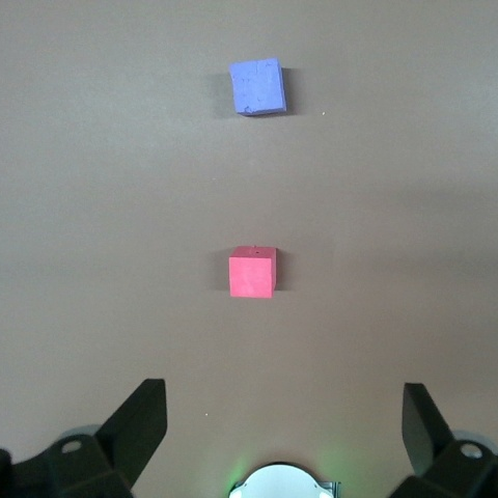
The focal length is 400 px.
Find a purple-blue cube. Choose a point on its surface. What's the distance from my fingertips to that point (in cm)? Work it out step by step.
Where the fingertips would meet: pixel (285, 405), depth ~ 16.4 cm
Purple-blue cube: pixel (256, 86), depth ~ 50.2 cm
Forward = object depth - fingertip depth = 50.2 - 16.4 = 33.8 cm
Right of the fingertips ~ -5.7 cm
Down from the fingertips ~ -27.1 cm
Straight-line distance = sqrt(forward**2 + right**2 + down**2) = sqrt(33.8**2 + (-5.7)**2 + (-27.1)**2) = 43.7 cm
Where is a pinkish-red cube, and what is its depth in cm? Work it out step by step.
Position in the image: (252, 274)
Opposite edges: (252, 246), (252, 297)
Size in the image = 297 - 246 = 51 px
Real size ~ 7.6 cm
Depth = focal length * real size / size in the image = 400 * 7.6 / 51 = 59.6 cm
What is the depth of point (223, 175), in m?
0.589
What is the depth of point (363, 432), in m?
0.700
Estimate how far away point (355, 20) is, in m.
0.531
